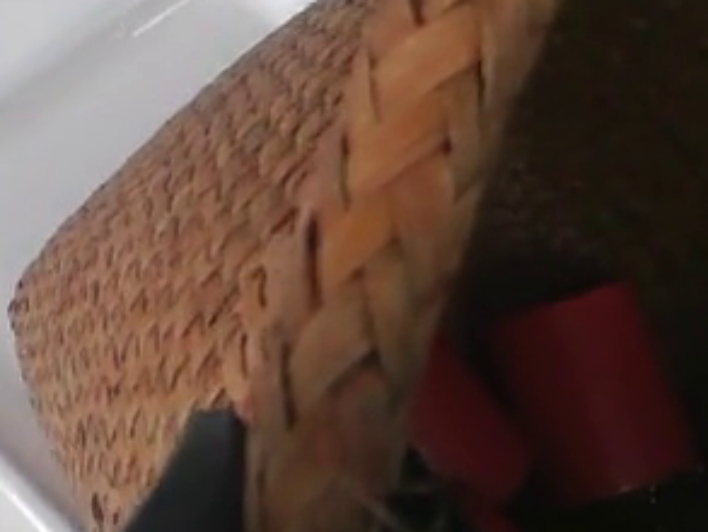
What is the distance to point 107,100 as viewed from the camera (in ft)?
1.25

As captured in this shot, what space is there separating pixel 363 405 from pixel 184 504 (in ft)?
0.07

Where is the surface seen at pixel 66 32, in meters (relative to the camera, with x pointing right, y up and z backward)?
(-0.096, 0.077, -0.388)

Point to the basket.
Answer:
(206, 262)

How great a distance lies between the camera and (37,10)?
389mm

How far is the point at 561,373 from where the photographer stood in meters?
0.22

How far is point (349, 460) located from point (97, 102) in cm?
31.6

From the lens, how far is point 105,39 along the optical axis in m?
0.39

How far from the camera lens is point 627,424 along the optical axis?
0.734 feet

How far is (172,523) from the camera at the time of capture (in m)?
0.09

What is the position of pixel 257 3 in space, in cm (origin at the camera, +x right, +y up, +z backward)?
(-3.3, 9.0, -40.3)

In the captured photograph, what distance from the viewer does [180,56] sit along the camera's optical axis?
391 millimetres

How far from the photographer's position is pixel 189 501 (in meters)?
0.10
